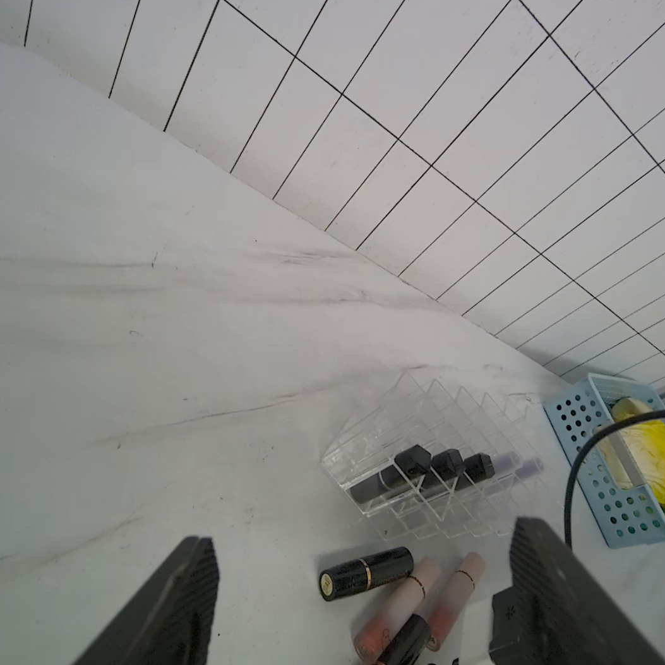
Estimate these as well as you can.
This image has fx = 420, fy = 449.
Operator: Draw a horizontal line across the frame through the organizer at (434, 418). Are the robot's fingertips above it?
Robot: No.
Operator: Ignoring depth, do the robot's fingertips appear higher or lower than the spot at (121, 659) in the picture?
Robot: Higher.
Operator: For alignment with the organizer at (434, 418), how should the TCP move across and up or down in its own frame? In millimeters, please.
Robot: 103 mm to the right and 222 mm down.
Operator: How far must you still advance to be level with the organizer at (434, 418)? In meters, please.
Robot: Approximately 0.302 m.
